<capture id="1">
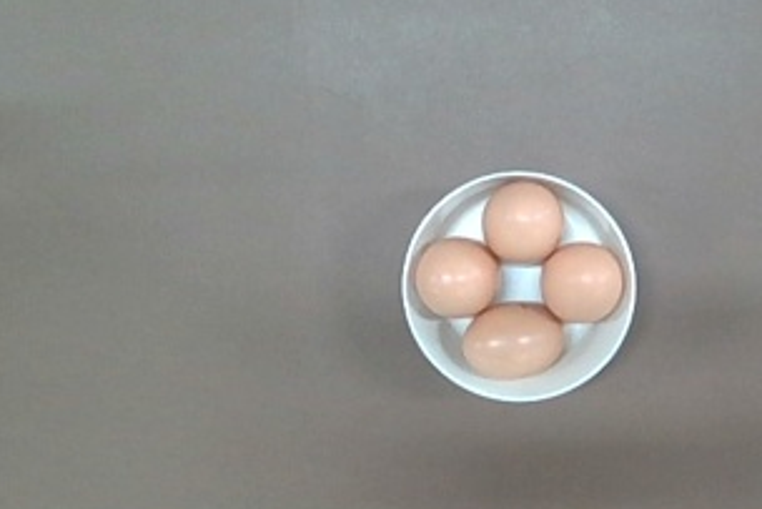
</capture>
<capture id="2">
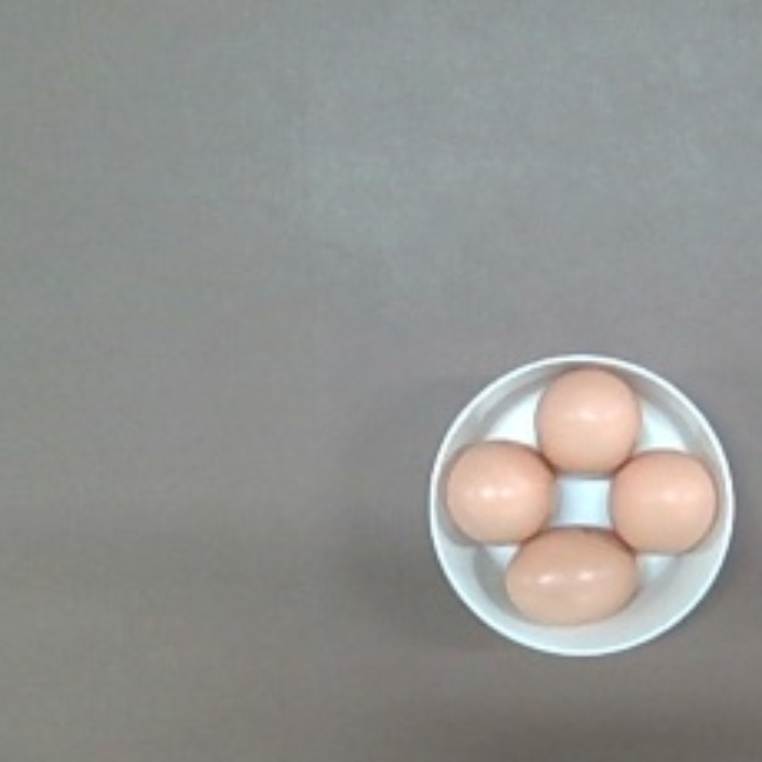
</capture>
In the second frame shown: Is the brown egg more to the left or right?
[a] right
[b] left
[a] right

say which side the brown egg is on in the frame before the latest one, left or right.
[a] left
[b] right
[b] right

